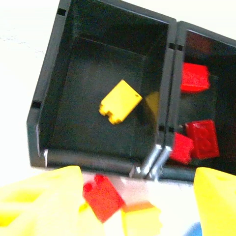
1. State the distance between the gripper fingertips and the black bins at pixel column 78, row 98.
17.4cm
